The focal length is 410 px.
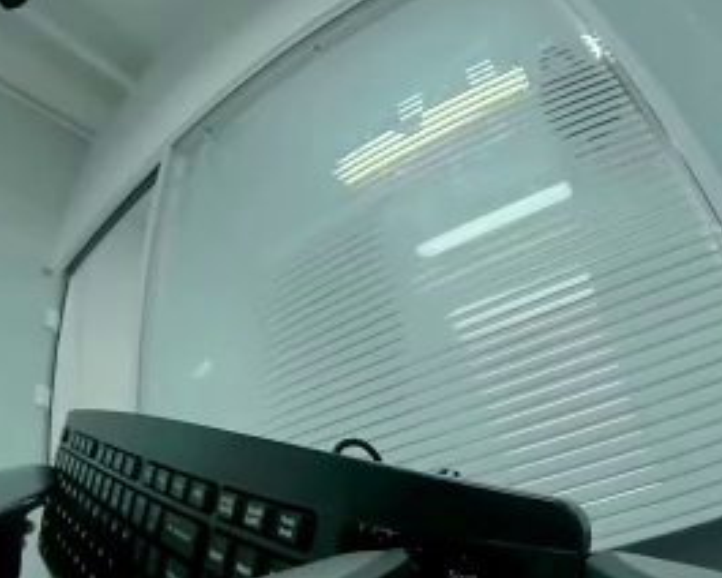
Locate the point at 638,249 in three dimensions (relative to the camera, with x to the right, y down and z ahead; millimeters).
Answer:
(325, -58, 417)

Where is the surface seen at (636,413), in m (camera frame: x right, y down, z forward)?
(0.286, 0.130, 0.353)

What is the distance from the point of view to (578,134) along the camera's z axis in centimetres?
53.1

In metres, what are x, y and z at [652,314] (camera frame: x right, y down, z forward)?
(0.321, 0.022, 0.379)

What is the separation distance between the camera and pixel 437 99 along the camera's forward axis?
2.448 feet

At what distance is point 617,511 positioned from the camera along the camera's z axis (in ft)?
1.070

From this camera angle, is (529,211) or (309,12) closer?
(529,211)

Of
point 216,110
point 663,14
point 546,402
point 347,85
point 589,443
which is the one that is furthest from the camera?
point 216,110

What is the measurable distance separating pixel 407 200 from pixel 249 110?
0.760 metres

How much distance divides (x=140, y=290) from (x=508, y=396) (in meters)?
1.038

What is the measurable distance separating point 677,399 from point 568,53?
1.975ft

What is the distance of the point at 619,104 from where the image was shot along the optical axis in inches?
19.94

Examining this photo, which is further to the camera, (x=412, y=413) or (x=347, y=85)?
(x=347, y=85)

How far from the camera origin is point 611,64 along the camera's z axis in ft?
1.770

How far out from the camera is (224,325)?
2.824 ft

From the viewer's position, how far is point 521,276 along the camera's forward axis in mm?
502

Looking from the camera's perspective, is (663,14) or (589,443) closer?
(589,443)

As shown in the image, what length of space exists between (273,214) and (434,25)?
0.542 m

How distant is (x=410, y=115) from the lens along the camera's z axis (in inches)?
30.35

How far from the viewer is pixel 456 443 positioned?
1.548ft

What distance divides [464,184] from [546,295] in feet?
0.784

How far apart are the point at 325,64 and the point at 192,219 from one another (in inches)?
20.60

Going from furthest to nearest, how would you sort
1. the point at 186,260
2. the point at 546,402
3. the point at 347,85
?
the point at 186,260
the point at 347,85
the point at 546,402
